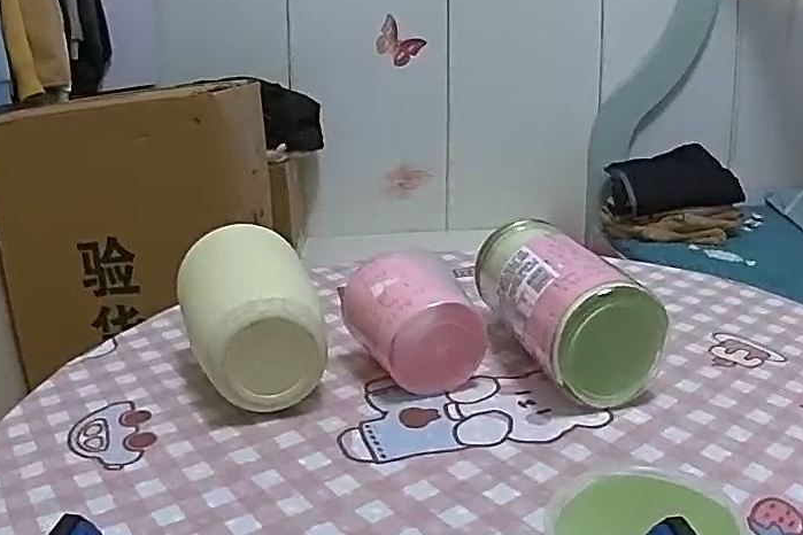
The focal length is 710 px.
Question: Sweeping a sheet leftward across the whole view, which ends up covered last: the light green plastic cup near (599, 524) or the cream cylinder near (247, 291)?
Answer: The cream cylinder.

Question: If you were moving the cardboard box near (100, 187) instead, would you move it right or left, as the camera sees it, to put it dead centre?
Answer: Right.

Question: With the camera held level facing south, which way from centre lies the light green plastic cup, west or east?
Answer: West.

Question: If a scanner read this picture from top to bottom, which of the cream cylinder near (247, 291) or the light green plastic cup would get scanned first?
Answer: The cream cylinder.

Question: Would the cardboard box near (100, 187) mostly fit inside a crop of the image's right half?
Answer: No.

